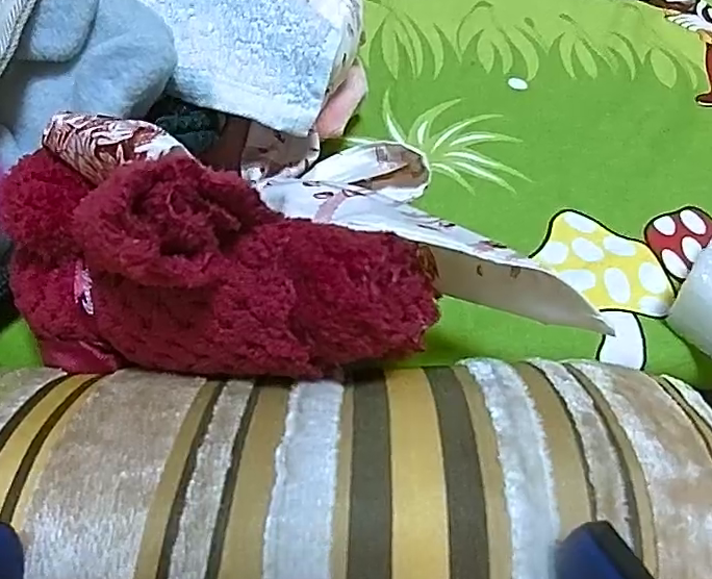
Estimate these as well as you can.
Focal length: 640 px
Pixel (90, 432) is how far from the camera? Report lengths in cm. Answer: Roughly 12.2 centimeters from the viewpoint.
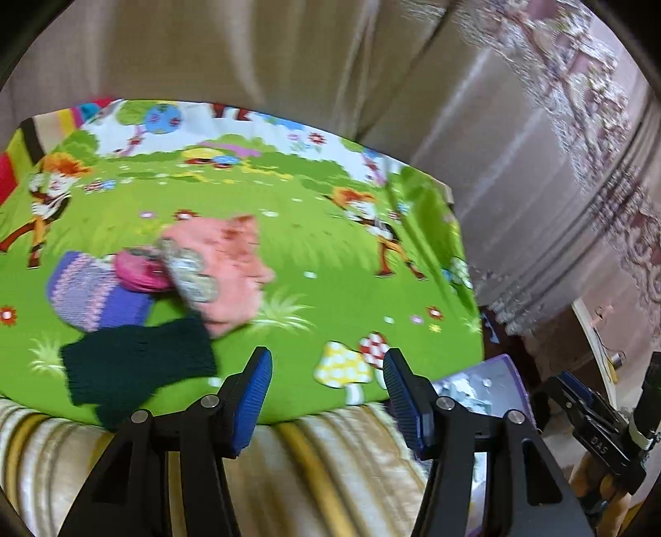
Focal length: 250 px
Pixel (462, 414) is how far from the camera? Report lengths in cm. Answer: Roughly 6.8 centimeters from the viewpoint.
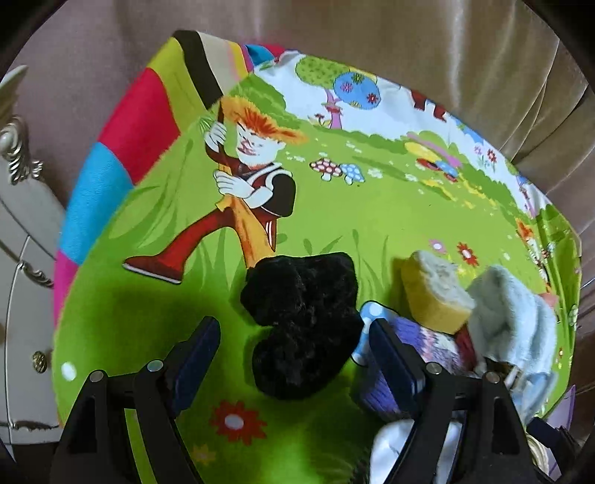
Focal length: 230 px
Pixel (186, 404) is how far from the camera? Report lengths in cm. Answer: Roughly 6.8 centimeters from the viewpoint.
